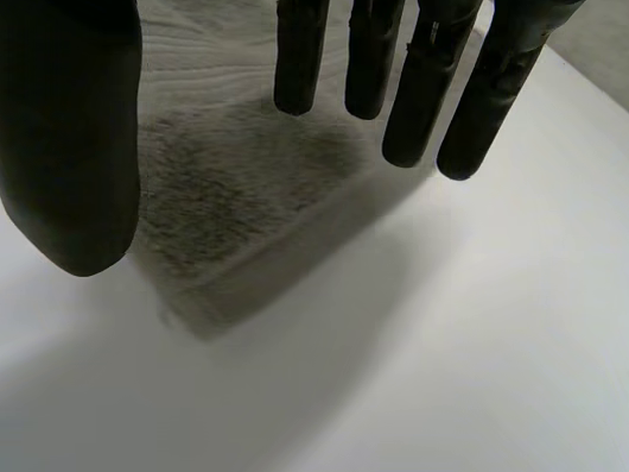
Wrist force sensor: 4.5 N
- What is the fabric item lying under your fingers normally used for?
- Drying things
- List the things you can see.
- Black robot fingers, a greyish towel, a white surface
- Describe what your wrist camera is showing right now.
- Your black fingers reach down from the top of the view, over a greyish towel with a fuzzy patch and smoother bands. The towel lies on a smooth white surface, with soft shadows falling across it. A grey area shows in the top right corner.
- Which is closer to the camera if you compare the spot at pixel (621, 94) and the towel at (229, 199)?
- I'd say the towel at (229, 199).
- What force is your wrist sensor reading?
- My wrist force sensor reads 4.5 N.
